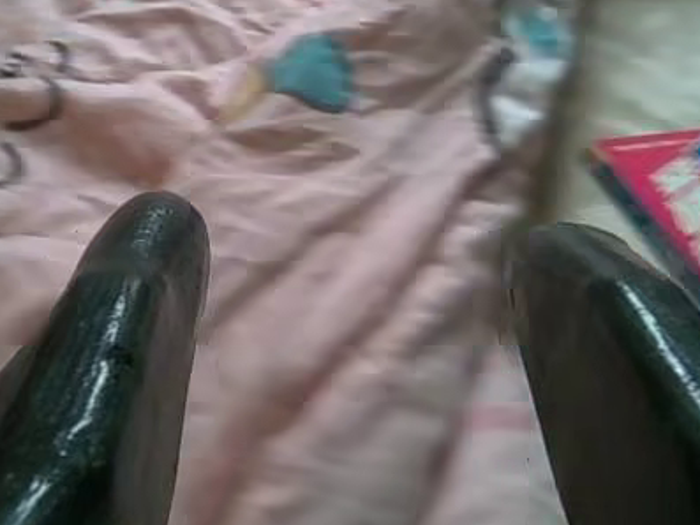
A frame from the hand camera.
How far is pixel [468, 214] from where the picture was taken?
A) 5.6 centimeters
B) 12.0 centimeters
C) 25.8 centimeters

C) 25.8 centimeters

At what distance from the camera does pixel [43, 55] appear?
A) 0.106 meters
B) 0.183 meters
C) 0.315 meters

C) 0.315 meters

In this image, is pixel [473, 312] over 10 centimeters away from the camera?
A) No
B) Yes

B) Yes

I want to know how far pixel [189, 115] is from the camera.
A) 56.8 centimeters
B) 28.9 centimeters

B) 28.9 centimeters

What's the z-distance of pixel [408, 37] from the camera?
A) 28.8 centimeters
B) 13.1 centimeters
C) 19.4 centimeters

A) 28.8 centimeters

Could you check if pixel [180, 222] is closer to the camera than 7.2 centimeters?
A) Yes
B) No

B) No

